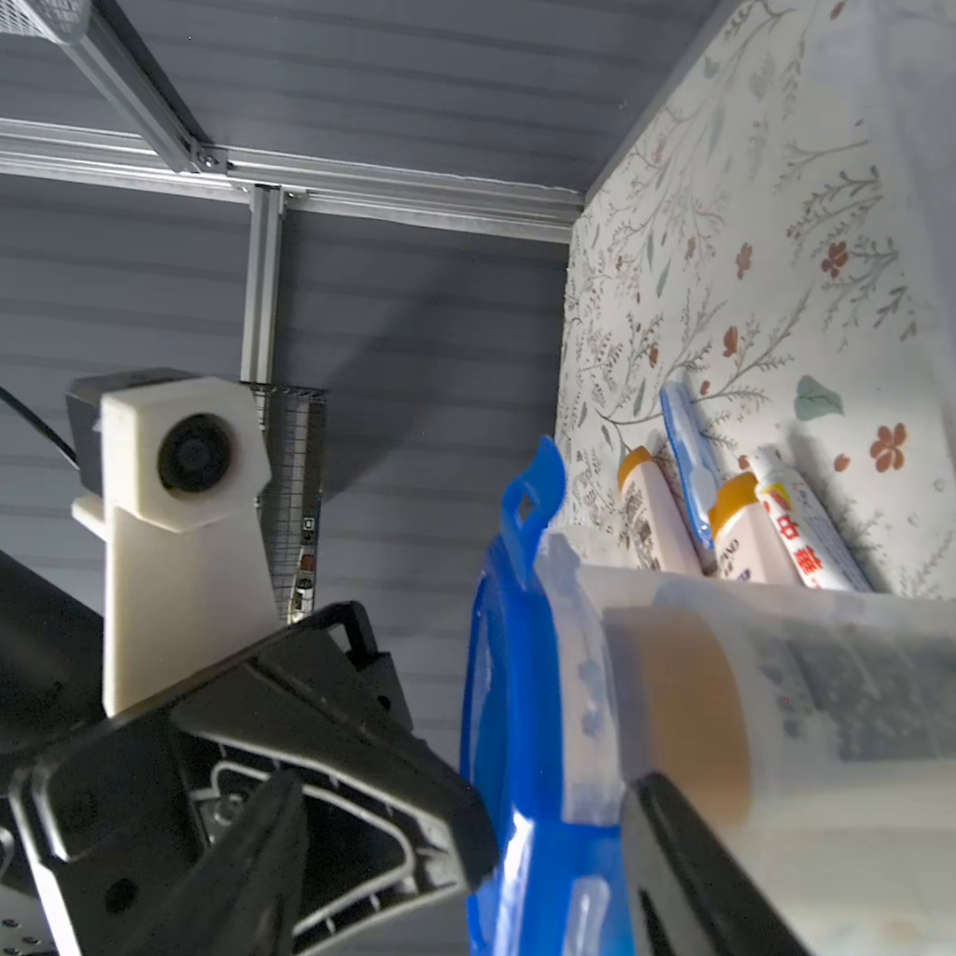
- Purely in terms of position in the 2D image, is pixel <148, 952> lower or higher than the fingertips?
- Lower
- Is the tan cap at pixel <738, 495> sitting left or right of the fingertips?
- Right
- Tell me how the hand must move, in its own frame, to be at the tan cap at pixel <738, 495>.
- Right 4.6 inches, down 1.7 inches, forward 6.8 inches
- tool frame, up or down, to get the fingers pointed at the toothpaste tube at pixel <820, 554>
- Down
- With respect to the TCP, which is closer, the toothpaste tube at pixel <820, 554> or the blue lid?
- The blue lid
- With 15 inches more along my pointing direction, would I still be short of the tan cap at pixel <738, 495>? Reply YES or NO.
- NO
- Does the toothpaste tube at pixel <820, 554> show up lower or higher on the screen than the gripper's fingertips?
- Higher
